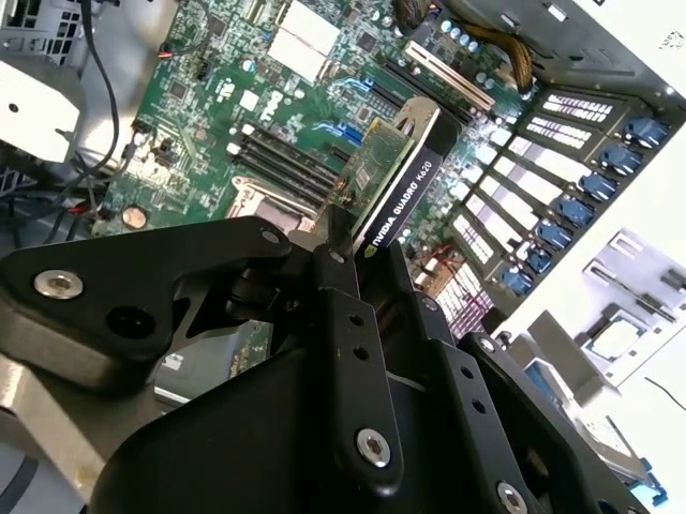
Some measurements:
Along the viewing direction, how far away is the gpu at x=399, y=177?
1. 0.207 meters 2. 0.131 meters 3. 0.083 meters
2.
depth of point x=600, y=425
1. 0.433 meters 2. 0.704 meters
1.
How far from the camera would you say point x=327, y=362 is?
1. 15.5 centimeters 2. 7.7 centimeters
2.
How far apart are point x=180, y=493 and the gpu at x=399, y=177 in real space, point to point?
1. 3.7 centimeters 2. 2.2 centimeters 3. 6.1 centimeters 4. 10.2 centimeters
4.
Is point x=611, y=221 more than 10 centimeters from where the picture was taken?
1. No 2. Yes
2.
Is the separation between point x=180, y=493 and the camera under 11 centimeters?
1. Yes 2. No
1.
